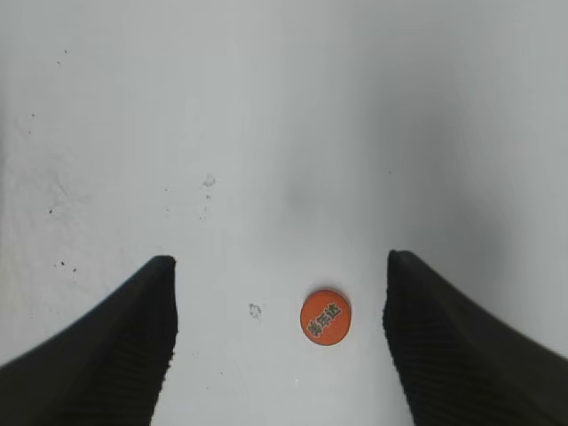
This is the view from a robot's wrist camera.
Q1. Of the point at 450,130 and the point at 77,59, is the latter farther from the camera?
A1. Yep.

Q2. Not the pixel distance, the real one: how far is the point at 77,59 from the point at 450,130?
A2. 24.3cm.

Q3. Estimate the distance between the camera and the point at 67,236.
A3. 28.8cm.

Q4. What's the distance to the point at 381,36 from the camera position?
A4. 25.9cm.

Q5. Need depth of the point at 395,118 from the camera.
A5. 25.6cm.

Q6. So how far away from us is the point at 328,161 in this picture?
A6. 26.1cm.

